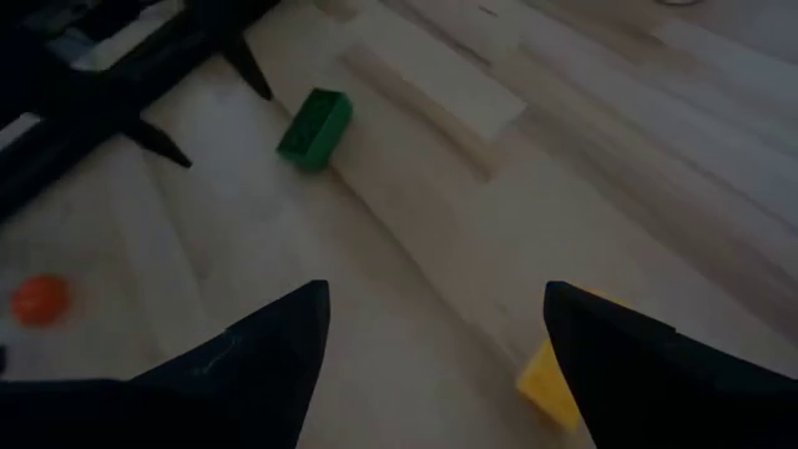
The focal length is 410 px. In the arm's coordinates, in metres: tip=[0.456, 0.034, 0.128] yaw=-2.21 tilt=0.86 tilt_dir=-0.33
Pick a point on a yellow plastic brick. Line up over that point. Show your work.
Yellow plastic brick: at (548, 373)
Where the gripper would land: (503, 359)
Gap right in the picture ≈ 0.022 m
Gap up in the picture ≈ -0.010 m
Picture right, in the arm's axes = (cos(yaw), sin(yaw)) = (cos(-2.21), sin(-2.21)) = (-0.597, -0.803)
Picture up, in the arm's axes = (-sin(yaw), cos(yaw)) = (0.803, -0.597)
Move = gap right × picture right + gap up × picture up = 0.022 × (-0.597, -0.803) + (-0.010) × (0.803, -0.597) = (-0.021, -0.012) m
New position = tip + move = (0.456, 0.034) + (-0.021, -0.012) = (0.435, 0.022) m
Distance to move = √((-0.021)² + (-0.012)²) = 0.024 m
Lined up before the move (within 0.02 m)? 0.024 ≥ 0.02, so no
